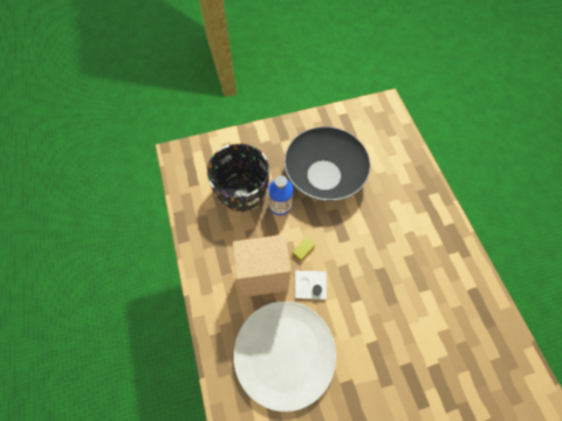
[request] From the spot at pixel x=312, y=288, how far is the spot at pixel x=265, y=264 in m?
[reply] 0.214 meters.
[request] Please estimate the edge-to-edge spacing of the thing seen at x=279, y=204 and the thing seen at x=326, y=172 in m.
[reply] 0.012 meters.
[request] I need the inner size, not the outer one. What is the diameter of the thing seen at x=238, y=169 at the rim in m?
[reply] 0.149 meters.
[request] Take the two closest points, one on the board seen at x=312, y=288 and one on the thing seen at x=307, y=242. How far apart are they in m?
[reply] 0.027 meters.
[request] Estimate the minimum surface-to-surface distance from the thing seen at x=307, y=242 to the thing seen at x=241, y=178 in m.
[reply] 0.152 meters.
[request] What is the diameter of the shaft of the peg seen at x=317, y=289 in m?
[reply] 0.025 meters.
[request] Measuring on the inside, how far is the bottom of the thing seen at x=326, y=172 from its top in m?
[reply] 0.074 meters.
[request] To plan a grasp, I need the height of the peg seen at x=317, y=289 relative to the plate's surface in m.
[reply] 0.015 meters.
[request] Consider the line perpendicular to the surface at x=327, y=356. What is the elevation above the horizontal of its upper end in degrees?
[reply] 64°.
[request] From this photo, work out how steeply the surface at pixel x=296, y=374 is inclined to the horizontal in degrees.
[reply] 0°.
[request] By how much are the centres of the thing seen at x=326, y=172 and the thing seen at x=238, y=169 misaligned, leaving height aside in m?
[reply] 0.241 meters.
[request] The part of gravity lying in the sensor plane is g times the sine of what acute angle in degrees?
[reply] 24°.
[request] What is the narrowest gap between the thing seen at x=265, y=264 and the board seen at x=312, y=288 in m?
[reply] 0.017 meters.
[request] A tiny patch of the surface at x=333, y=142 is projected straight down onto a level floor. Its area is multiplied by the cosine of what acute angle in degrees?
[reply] 47°.
